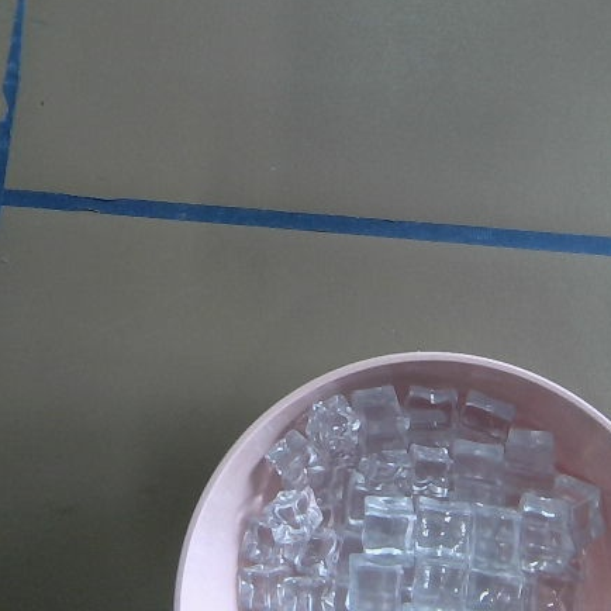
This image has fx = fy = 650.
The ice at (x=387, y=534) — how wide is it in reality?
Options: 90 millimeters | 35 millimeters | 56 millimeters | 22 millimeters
22 millimeters
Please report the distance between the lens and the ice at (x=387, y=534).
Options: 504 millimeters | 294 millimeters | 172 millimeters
294 millimeters
